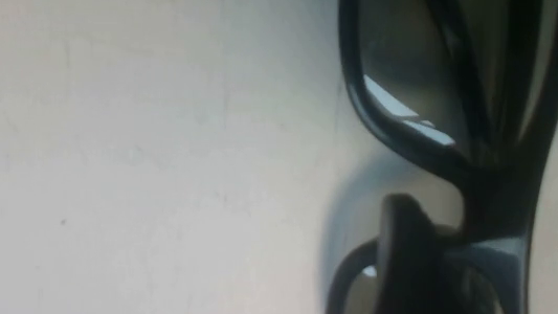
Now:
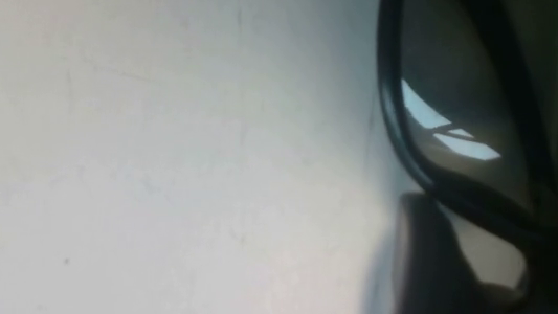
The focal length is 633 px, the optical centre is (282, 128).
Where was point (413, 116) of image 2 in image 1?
[372, 86]
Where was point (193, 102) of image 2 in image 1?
[178, 76]
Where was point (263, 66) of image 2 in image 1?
[241, 43]
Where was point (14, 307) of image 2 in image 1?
[11, 269]
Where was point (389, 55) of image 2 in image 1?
[351, 33]
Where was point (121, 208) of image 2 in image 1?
[113, 175]
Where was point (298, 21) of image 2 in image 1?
[272, 3]
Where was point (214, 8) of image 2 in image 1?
out of view
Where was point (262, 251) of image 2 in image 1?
[240, 212]
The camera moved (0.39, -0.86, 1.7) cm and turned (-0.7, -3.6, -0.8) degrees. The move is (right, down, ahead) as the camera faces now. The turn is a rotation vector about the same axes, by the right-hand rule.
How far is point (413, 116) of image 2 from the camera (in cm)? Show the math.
Match in image 1: (372, 86)
Lens distortion: small
With the camera's turn undone = (372, 86) rotated by (0.7, 3.6, 0.8) degrees = (414, 79)
Disparity in y = 79 - 116 = -37 px
Pixels from centre = 79 - 128 = -49 px
Depth = (focal length · move down - pixels from centre · move ahead) / disparity = (633 · (-0.86) - (-49) · 1.7) / (-37) = (-544.38 - (-83.3)) / (-37) = -461.08 / (-37) = 12.5 cm
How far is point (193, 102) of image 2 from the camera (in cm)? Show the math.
Match in image 1: (178, 76)
Lens distortion: small
With the camera's turn undone = (178, 76) rotated by (0.7, 3.6, 0.8) degrees = (219, 68)
Disparity in y = 68 - 102 = -34 px
Pixels from centre = 68 - 128 = -60 px
Depth = (focal length · move down - pixels from centre · move ahead) / disparity = (633 · (-0.86) - (-60) · 1.7) / (-34) = (-544.38 - (-102)) / (-34) = -442.38 / (-34) = 13.0 cm
